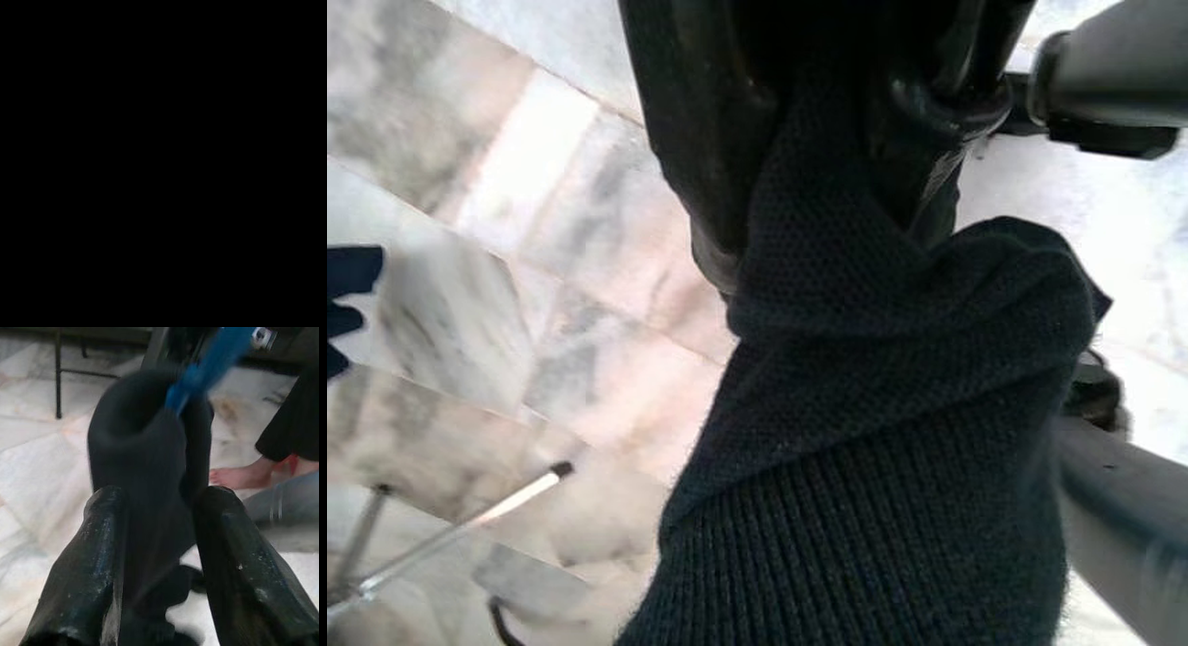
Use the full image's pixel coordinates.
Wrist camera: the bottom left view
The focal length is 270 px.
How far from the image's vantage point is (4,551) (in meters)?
0.734

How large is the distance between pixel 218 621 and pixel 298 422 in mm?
740

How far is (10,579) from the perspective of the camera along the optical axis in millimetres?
699

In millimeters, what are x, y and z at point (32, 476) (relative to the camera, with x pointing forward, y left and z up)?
(870, 429, 34)

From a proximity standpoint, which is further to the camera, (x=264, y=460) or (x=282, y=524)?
(x=264, y=460)

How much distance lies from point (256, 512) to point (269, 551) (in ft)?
1.024

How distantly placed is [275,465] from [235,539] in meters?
0.998

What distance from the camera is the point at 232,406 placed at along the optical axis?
1.170 m

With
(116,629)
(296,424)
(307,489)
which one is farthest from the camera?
(296,424)

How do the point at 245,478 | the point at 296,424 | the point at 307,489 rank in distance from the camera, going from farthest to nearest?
the point at 245,478, the point at 296,424, the point at 307,489

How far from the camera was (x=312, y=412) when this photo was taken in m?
0.659

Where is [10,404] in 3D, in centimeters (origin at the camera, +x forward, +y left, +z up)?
(101.1, 58.9, 32.1)

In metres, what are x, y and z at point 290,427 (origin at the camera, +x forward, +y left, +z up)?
(0.733, -0.349, 0.157)

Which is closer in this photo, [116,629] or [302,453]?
[116,629]

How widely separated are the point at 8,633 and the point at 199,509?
767 millimetres

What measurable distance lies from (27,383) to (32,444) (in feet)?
1.084

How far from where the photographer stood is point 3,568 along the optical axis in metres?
0.710

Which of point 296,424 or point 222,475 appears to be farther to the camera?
point 222,475

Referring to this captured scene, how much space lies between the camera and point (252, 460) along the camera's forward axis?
1036 mm

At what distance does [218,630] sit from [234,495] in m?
0.040

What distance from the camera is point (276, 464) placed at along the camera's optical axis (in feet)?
3.229

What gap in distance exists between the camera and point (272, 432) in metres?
0.795

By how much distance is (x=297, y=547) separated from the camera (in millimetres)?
338
